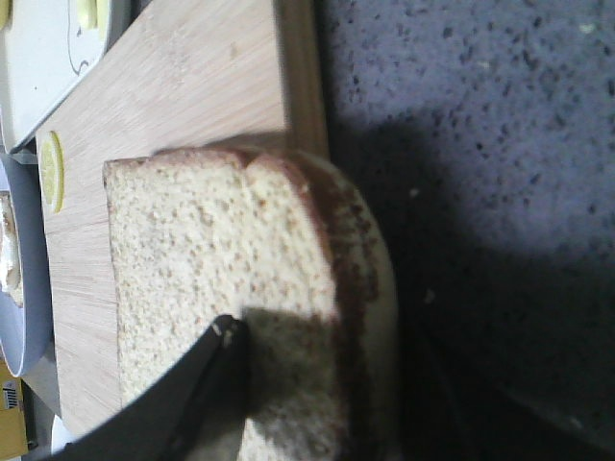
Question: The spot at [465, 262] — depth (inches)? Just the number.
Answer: 4.5

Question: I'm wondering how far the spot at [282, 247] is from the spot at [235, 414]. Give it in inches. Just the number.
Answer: 1.5

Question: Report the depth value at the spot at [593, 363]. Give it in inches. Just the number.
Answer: 3.7

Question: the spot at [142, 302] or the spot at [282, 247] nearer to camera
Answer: spot at [282, 247]

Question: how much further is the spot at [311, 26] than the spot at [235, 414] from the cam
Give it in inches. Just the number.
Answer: 1.5

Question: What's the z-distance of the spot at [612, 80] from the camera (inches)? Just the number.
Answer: 3.5

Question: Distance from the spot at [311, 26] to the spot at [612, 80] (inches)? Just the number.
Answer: 3.3

